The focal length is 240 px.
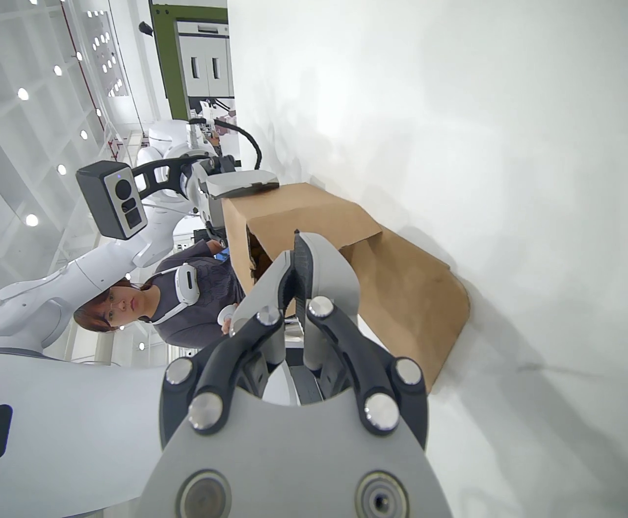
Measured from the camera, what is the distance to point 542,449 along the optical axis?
0.232 ft

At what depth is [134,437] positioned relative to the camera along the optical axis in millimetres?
337

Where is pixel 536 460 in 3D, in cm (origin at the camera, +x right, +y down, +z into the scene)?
(8.4, 7.9, 7.3)

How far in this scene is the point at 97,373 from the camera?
1.254 feet

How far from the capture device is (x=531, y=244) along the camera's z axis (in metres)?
0.068

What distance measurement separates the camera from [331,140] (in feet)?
0.577

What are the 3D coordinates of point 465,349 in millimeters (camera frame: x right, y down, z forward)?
(68, 45, 98)

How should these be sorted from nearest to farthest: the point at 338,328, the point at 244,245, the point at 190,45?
1. the point at 338,328
2. the point at 244,245
3. the point at 190,45

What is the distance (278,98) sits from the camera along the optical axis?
0.269 m

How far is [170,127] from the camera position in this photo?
1.013 feet

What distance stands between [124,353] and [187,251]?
4.759m

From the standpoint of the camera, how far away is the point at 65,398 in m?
0.320

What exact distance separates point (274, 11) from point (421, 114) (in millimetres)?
239

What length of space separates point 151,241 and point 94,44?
7590mm

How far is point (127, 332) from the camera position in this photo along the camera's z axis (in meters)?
4.351

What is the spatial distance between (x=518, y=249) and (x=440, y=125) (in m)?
0.055

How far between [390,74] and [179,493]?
16.2cm

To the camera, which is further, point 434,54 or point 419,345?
point 419,345

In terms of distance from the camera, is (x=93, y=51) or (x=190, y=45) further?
(x=93, y=51)

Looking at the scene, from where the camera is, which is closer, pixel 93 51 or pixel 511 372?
pixel 511 372

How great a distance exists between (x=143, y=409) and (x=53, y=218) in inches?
238.62

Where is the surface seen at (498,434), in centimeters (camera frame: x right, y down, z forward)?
(7.8, 7.9, 8.8)

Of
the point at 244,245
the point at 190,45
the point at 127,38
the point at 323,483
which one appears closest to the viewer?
the point at 323,483
